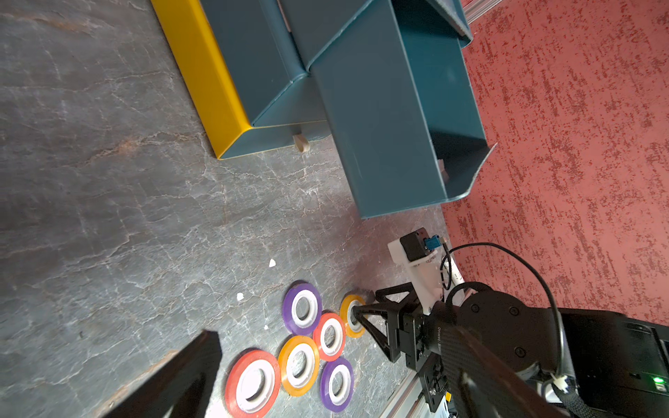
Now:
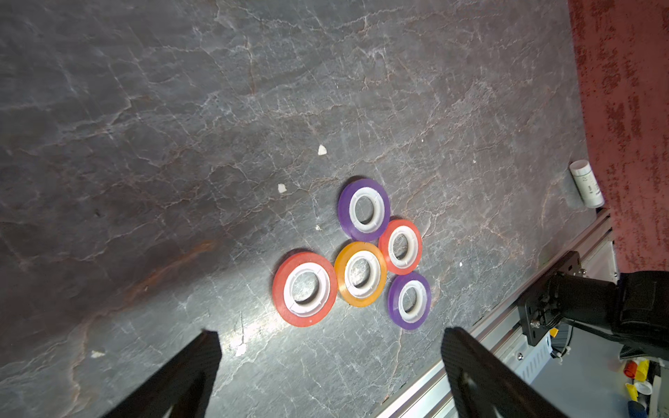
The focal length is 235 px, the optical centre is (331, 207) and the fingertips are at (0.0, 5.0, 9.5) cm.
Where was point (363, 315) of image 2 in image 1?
[300, 404]
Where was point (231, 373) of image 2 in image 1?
out of view
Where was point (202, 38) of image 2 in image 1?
[191, 188]
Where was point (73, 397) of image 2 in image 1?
out of view
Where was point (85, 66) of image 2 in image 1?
[98, 213]
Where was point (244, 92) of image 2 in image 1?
[218, 224]
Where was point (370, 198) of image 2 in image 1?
[307, 297]
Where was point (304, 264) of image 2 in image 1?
[254, 362]
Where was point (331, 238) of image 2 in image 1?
[276, 335]
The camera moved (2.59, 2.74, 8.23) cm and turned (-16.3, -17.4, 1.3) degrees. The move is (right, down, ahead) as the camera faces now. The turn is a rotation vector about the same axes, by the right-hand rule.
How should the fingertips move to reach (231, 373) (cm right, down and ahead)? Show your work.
In image 1: out of view, so can't triangulate
Estimated depth: about 16.8 cm
Right of the camera: about -7.2 cm
Down from the camera: about 11.2 cm
Offset = (right, down, depth) - fingertips = (-7.2, 11.2, 16.8) - (0.0, 5.0, 9.5) = (-7.2, 6.2, 7.3) cm
Between the fingers? no
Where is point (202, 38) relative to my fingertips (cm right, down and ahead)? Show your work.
In image 1: (191, 188)
Lens distortion: small, but non-square pixels can throw off triangulation
Estimated depth: about 16.6 cm
Right of the camera: about -9.2 cm
Down from the camera: about -11.2 cm
Offset = (right, down, depth) - fingertips = (-9.2, -11.2, 16.6) - (0.0, 5.0, 9.5) = (-9.2, -16.2, 7.1) cm
Between the fingers? no
